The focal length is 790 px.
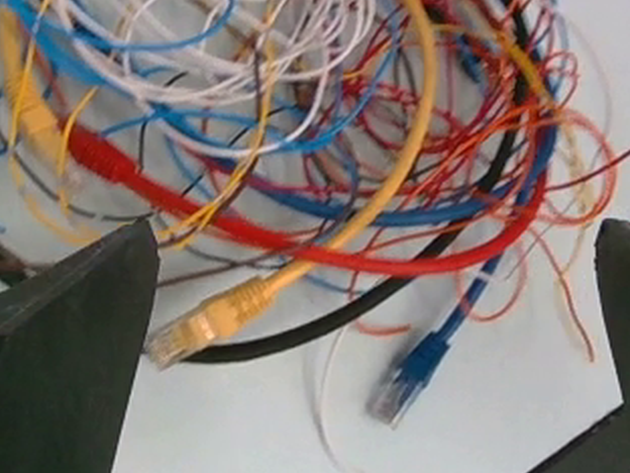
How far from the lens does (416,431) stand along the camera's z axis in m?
0.345

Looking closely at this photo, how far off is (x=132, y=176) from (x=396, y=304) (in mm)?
133

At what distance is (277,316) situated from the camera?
0.311m

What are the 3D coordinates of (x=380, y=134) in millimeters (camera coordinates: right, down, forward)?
(29, -45, 342)

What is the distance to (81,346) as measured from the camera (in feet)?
0.389

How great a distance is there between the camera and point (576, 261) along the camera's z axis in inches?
15.95

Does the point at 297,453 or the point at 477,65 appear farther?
the point at 477,65

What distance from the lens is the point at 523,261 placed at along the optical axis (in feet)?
1.267

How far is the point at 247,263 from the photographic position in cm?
30.5

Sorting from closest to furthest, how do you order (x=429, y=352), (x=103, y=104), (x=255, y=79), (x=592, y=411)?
(x=103, y=104), (x=255, y=79), (x=429, y=352), (x=592, y=411)

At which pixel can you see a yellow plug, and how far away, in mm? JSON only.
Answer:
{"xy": [198, 324], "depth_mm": 274}

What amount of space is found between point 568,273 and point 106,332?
0.317m

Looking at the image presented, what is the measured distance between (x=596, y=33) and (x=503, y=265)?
6.25 inches

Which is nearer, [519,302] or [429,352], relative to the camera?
[429,352]

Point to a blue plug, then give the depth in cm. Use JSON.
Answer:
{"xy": [416, 374], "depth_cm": 33.7}

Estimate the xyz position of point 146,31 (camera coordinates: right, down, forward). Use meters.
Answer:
(-0.064, -0.078, 0.299)

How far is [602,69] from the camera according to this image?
1.420ft

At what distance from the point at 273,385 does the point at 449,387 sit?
0.087 meters

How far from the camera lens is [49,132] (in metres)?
0.253
